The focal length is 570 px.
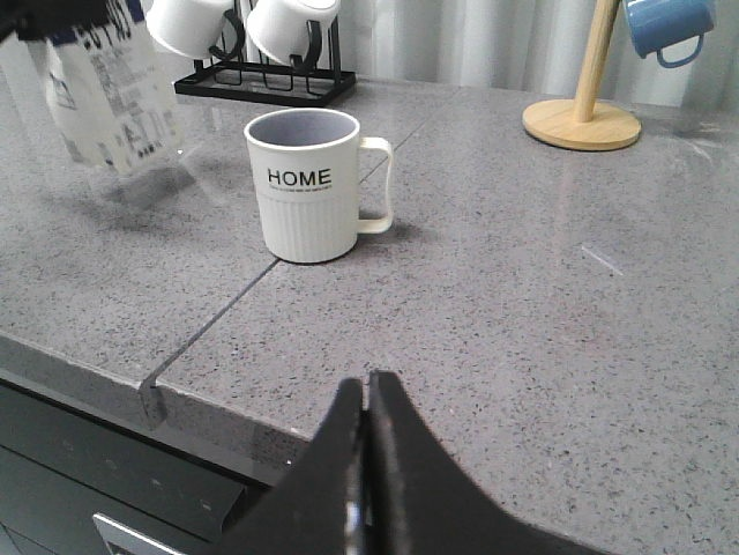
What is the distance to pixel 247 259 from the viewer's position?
0.447m

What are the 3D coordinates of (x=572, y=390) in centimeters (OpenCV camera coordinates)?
(11.8, 7.2, 32.6)

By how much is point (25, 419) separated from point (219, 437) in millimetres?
219

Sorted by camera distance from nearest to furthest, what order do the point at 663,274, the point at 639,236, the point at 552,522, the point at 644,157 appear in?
1. the point at 552,522
2. the point at 663,274
3. the point at 639,236
4. the point at 644,157

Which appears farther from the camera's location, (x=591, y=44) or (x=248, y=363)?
(x=591, y=44)

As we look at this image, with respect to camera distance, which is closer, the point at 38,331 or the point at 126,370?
the point at 126,370

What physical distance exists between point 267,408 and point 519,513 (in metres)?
0.142

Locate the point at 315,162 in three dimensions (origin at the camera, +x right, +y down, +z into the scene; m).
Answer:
(-0.034, -0.069, 0.388)

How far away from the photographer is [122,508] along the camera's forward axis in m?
0.477

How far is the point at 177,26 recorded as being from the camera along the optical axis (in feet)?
2.322

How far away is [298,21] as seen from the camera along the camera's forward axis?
0.650 meters

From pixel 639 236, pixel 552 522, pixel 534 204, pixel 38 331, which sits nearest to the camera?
pixel 552 522

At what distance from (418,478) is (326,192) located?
0.339 meters

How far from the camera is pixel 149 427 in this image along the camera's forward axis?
0.358 meters

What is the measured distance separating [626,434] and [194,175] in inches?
17.93

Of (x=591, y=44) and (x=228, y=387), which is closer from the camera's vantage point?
(x=228, y=387)

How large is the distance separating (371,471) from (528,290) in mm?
330

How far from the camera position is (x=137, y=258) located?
0.453 metres

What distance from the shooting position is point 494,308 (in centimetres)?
38.9

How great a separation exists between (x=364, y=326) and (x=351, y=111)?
16.77 inches

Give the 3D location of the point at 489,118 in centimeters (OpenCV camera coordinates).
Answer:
(15.0, -17.7, 69.5)

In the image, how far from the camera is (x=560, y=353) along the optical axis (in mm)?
351

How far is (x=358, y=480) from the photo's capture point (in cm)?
7.7
